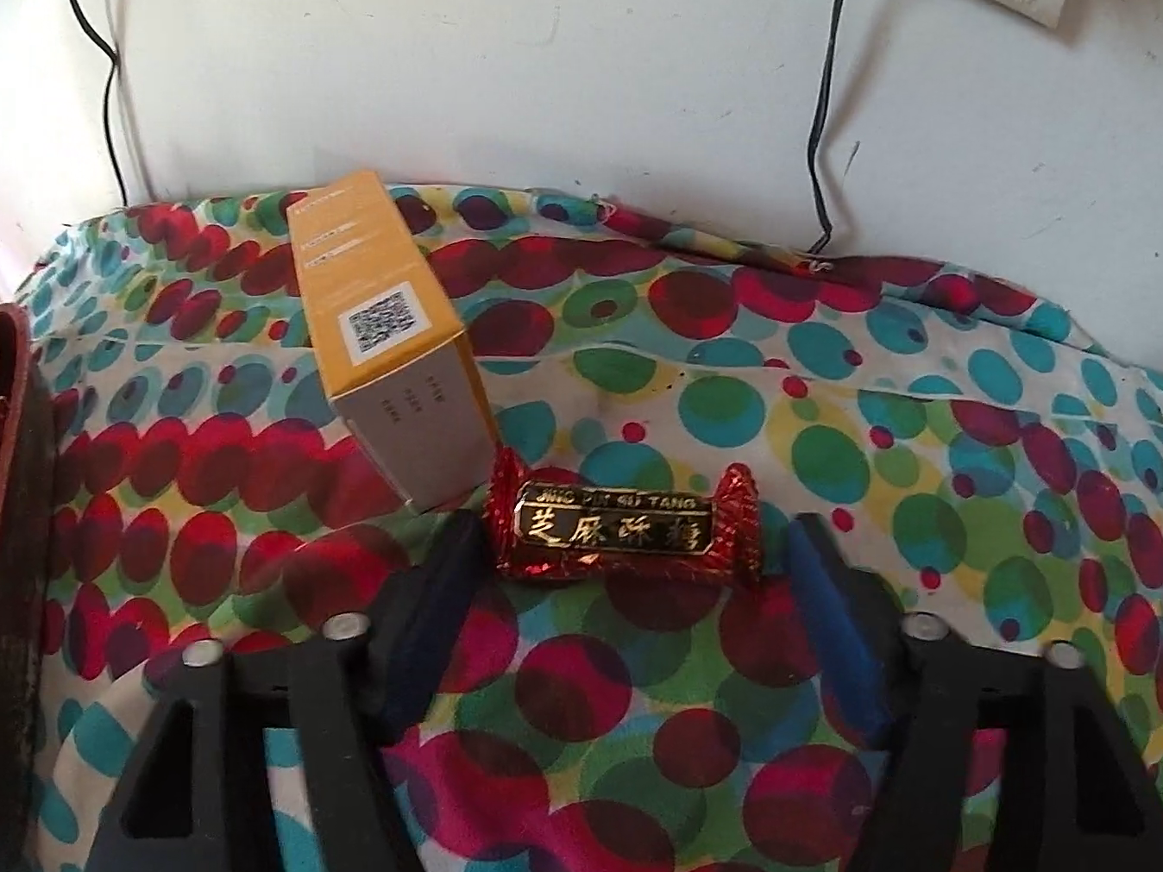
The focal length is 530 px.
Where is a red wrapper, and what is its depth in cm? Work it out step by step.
Pixel: (552, 531)
Opposite edges: (485, 512), (759, 526)
Span in the image = sqrt((759 - 485)^2 + (526 - 512)^2) = 274 px
Actual span ≈ 6.2 cm
Depth = focal length * actual span / span in the image = 530 * 6.2 / 274 = 12.0 cm
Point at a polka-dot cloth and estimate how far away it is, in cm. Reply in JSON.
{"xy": [619, 749], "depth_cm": 9.3}
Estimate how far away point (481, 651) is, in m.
0.105
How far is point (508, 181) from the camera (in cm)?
17.3
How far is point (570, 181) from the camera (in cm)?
17.2
